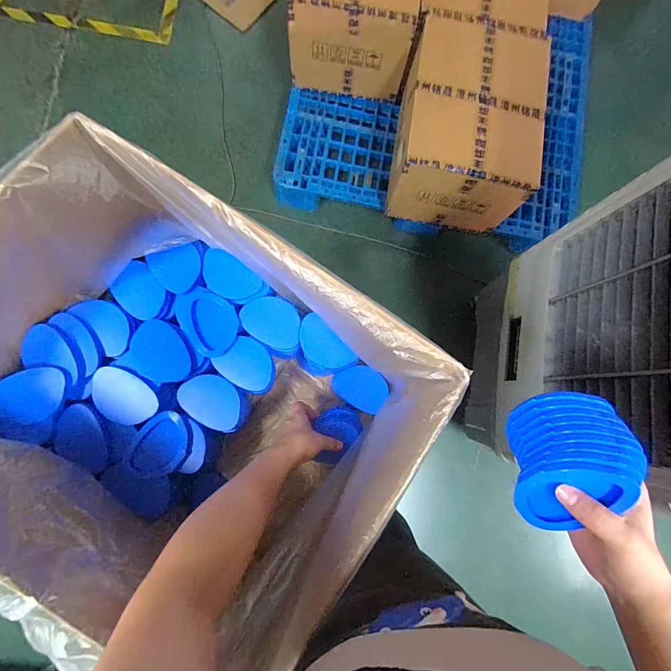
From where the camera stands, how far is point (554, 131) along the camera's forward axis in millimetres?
1322

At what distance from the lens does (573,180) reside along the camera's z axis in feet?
4.177

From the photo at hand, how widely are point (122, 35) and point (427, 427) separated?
6.075ft

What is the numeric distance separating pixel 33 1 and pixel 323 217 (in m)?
1.358

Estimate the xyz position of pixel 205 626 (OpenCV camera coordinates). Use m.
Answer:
(-0.107, 0.240, 0.298)

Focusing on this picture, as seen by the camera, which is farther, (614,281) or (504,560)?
(504,560)

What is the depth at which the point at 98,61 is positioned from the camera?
1.380 metres

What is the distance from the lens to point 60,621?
0.295 metres

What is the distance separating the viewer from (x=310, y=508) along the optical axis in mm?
449

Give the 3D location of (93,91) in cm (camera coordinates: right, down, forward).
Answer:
(-89.8, -90.6, 137.3)

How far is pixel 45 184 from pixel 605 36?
213.8cm

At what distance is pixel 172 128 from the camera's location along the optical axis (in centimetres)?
137.4

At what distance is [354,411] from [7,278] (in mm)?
484

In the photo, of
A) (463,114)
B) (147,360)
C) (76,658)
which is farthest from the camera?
(463,114)

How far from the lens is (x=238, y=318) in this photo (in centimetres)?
53.7

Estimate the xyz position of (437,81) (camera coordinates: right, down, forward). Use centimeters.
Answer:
(27.8, -68.8, 98.6)

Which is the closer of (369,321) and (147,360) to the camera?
(369,321)

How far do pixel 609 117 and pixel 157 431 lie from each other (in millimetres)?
1984

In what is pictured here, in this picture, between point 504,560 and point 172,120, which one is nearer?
point 504,560

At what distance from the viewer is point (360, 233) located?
1445 mm

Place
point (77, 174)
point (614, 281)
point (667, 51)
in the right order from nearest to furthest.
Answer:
point (77, 174)
point (614, 281)
point (667, 51)

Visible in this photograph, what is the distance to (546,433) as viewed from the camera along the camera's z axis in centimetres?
30.0

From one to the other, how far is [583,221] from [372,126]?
816mm
